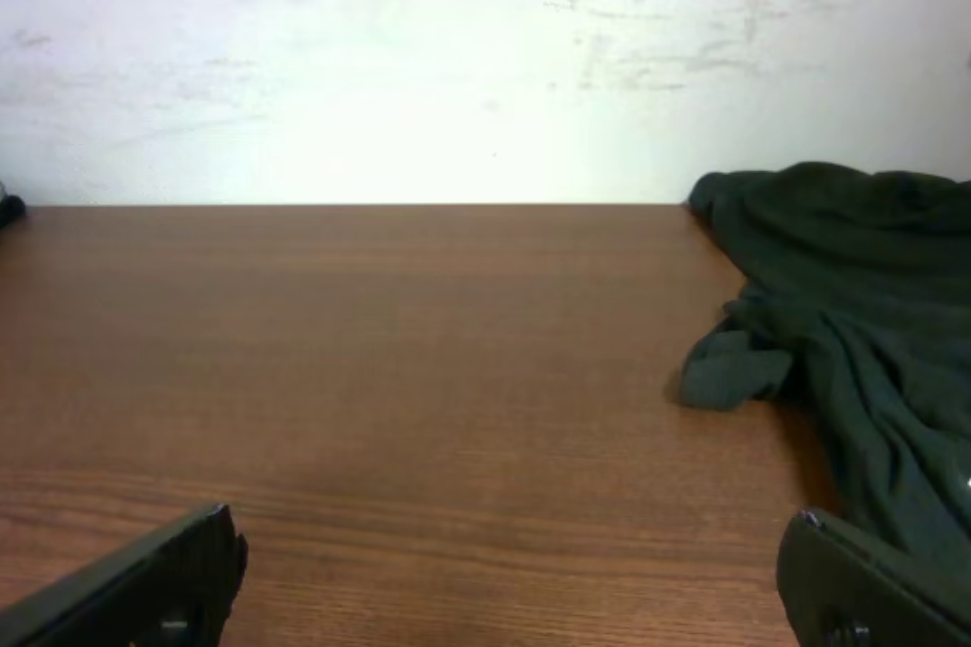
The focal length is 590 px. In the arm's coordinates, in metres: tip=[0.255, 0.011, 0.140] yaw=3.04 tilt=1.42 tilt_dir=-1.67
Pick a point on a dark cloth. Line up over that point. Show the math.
Dark cloth: at (907, 322)
Where the gripper would land: below the image
Error right in the image: about 0.255 m
Error up in the image: about 0.260 m
Image right, in the arm's axes = (cos(yaw), sin(yaw)) = (cos(3.04), sin(3.04)) = (-0.995, 0.101)
Image up, in the arm's axes = (-sin(yaw), cos(yaw)) = (-0.101, -0.995)
Move = error right * image right + error up * image up = 0.255 * (-0.995, 0.101) + 0.260 * (-0.101, -0.995) = (-0.280, -0.233) m
New position = tip + move = (0.255, 0.011) + (-0.280, -0.233) = (-0.025, -0.222) m
Length of the move = sqrt((-0.280)^2 + (-0.233)^2) = 0.364 m
Lined up to begin with (within 0.02 m)? 0.364 >= 0.02, so no
